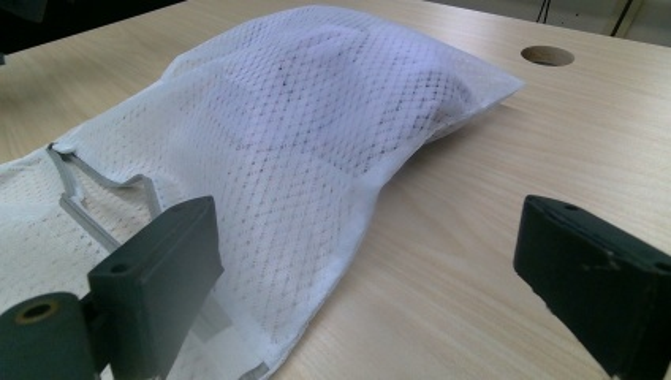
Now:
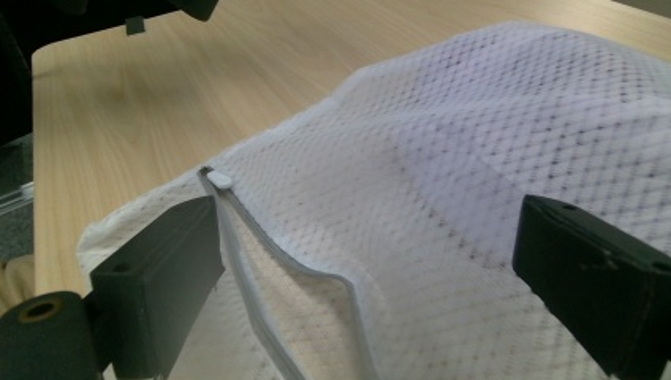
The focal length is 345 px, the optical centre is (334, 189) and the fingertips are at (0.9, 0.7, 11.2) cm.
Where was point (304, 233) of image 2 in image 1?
[129, 166]
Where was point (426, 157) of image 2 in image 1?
[209, 92]
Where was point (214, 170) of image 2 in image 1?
[59, 143]
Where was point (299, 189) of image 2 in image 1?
[125, 138]
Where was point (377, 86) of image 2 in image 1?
[192, 64]
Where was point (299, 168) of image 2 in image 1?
[127, 126]
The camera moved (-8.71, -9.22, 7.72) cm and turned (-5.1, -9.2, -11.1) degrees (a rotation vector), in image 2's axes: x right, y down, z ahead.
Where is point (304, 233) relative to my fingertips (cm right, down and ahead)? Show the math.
Match in image 1: (129, 166)
Lens distortion: small
With the camera's turn undone = (129, 166) rotated by (5.1, 9.2, 11.1) degrees = (206, 106)
Disparity in y = 106 - 233 = -127 px
Pixels from centre = 106 - 189 = -83 px
Depth = (focal length * move down - pixels from centre * move ahead) / disparity = (345 * (-9.22) - (-83) * 7.72) / (-127) = (-3180.9 - (-640.76)) / (-127) = -2540.14 / (-127) = 20.0 cm
Right of the camera = (x - centre x) * depth / focal length = (304 - 334) * 20.0 / 345 = -1.7 cm
Down from the camera = (y - centre y) * depth / focal length = (233 - 189) * 20.0 / 345 = 2.6 cm
From the fingertips = (right, down, depth) - fingertips = (-1.7, 2.6, 20.0) - (0.9, 0.7, 11.2) = (-2.6, 1.9, 8.8) cm
Between the fingers? no
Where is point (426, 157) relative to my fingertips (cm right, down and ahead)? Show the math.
Match in image 1: (209, 92)
Lens distortion: small
With the camera's turn undone = (209, 92) rotated by (5.1, 9.2, 11.1) degrees = (289, 46)
Disparity in x = 289 - 426 = -137 px
Pixels from centre = 289 - 334 = -45 px
Depth = (focal length * move right - pixels from centre * move ahead) / disparity = (345 * (-8.71) - (-45) * 7.72) / (-137) = (-3004.95 - (-347.4)) / (-137) = -2657.55 / (-137) = 19.4 cm
Right of the camera = (x - centre x) * depth / focal length = (426 - 334) * 19.4 / 345 = 5.2 cm
Down from the camera = (y - centre y) * depth / focal length = (157 - 189) * 19.4 / 345 = -1.8 cm
From the fingertips = (right, down, depth) - fingertips = (5.2, -1.8, 19.4) - (0.9, 0.7, 11.2) = (4.3, -2.5, 8.2) cm
Between the fingers? no
